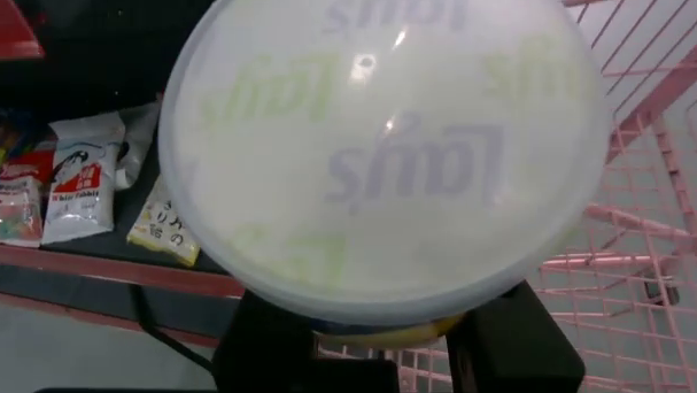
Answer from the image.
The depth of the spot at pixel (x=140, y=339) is 1.028m.
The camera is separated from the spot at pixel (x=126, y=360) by 1.017m.
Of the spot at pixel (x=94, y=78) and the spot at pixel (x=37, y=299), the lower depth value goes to the spot at pixel (x=94, y=78).
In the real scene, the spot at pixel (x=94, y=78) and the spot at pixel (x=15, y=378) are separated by 0.978m, point to point.
